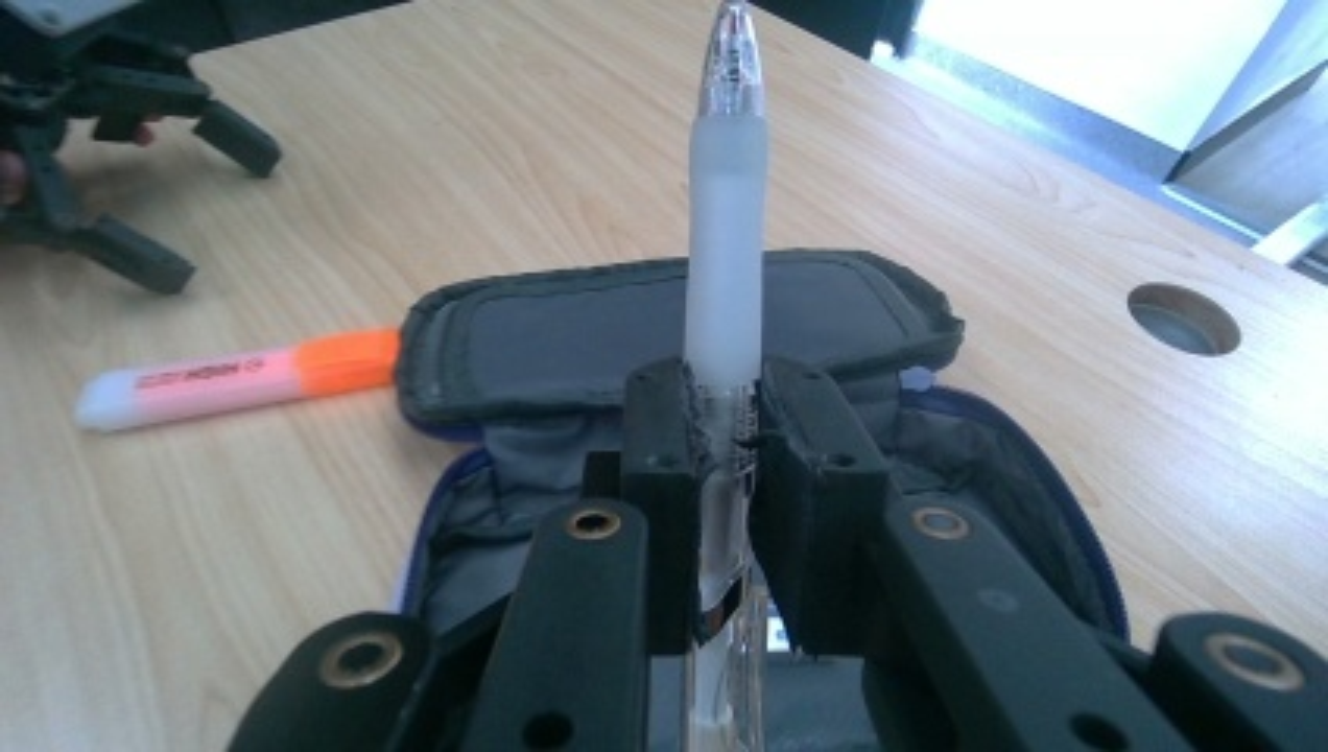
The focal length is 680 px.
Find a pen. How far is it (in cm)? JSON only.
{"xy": [129, 399], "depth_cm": 26.1}
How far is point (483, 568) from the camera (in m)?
0.224
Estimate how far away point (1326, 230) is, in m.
1.481
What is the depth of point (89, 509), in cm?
24.4
